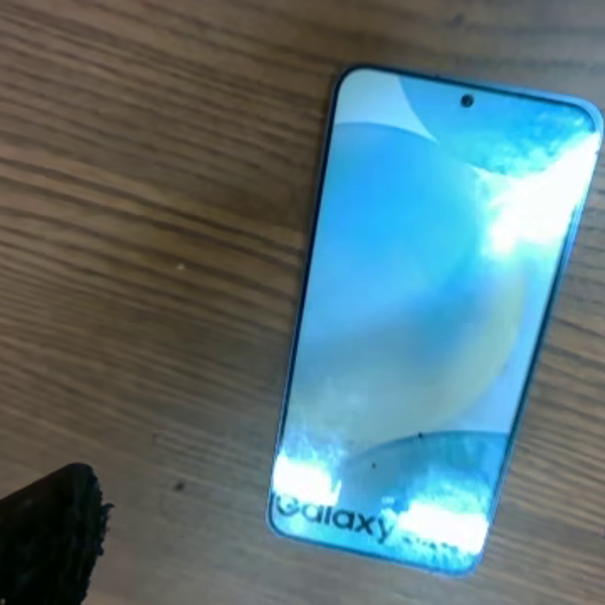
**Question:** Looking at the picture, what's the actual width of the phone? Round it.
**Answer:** Just about 3 inches.

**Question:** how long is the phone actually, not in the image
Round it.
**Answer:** Roughly 6 inches.

